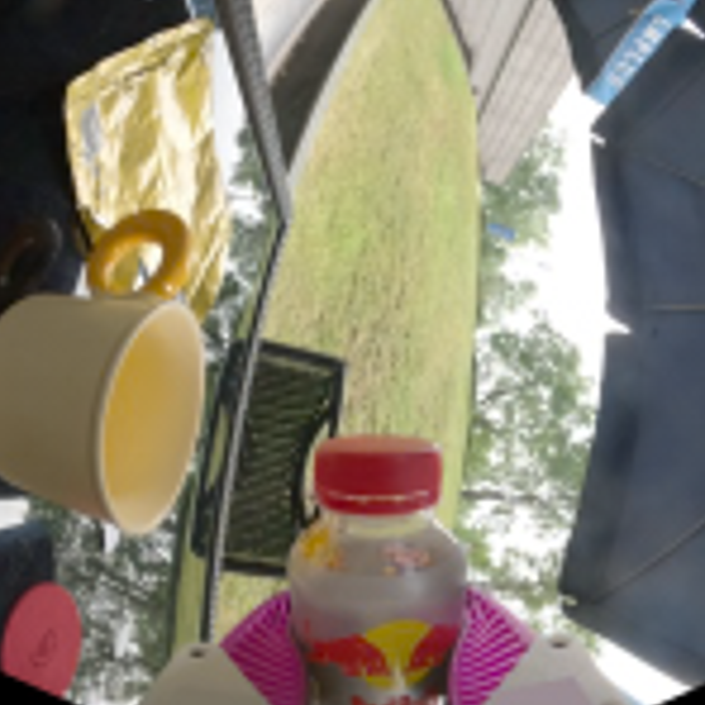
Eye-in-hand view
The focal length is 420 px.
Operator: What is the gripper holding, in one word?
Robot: bottle
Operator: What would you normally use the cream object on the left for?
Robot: drinking
Operator: Is the spot at <588, 516> at a shallower depth than the red cap at pixel <383, 478>? Yes or no?
Robot: no
Operator: How far does the camera sit from the small plastic bottle at pixel <373, 597>?
Robot: Seen from the camera, the small plastic bottle at pixel <373, 597> lies at a depth of 3.3 inches.
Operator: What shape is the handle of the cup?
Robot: a rounded ring
Operator: Check whether the yellow bag at pixel <154, 130> lies at a greater depth than the cream-coloured cup at pixel <92, 397>. Yes or no?
Robot: yes
Operator: Which one is less deep in the scene, the spot at <626, 302> or the spot at <83, 578>?
Robot: Checking the spot at <626, 302> against the spot at <83, 578>, the one with less depth is the spot at <83, 578>.
